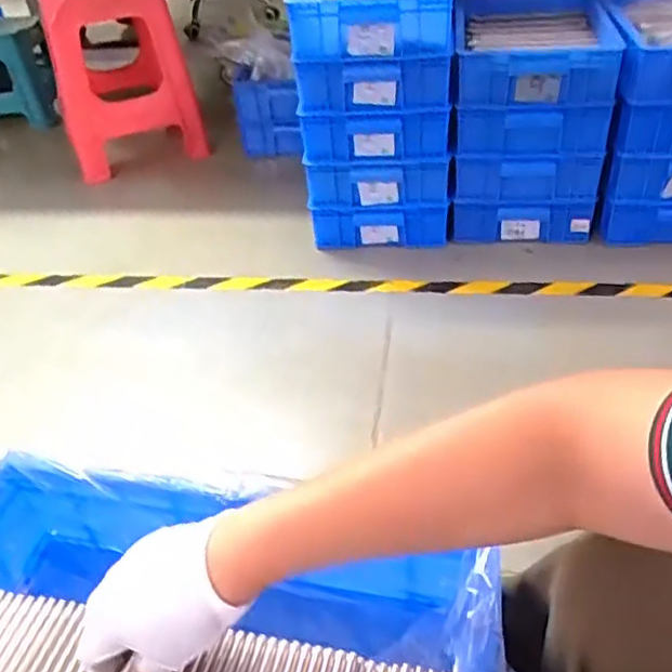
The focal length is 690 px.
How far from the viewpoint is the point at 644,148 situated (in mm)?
1286

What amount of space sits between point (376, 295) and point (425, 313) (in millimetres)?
114

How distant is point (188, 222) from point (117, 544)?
3.291 feet

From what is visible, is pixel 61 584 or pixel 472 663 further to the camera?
pixel 61 584

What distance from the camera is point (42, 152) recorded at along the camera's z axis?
6.651 feet

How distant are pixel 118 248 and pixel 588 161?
0.98 meters

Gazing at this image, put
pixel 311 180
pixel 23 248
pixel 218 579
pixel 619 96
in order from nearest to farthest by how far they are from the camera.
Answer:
1. pixel 218 579
2. pixel 619 96
3. pixel 311 180
4. pixel 23 248

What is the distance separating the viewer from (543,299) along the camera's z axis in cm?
130.1

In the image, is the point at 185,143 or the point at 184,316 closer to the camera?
the point at 184,316

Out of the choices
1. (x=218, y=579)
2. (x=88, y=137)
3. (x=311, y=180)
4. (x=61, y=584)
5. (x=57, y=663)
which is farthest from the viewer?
(x=88, y=137)

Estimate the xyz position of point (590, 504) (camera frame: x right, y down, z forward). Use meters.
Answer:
(0.134, 0.088, 0.360)

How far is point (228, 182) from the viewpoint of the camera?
5.980 feet

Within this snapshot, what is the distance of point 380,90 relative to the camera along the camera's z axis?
1.23m

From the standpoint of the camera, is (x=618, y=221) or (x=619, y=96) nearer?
(x=619, y=96)

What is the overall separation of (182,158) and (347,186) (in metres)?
0.61

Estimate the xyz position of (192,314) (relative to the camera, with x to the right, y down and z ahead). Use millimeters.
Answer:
(-285, -44, 1390)

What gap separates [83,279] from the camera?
1460 millimetres

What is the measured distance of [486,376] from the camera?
1.26m

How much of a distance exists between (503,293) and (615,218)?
30.3 cm

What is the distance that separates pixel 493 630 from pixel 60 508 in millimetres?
367

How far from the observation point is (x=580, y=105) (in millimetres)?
1235

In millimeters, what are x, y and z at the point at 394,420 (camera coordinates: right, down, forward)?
(105, 149, 1228)

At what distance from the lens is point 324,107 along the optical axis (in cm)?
125.5
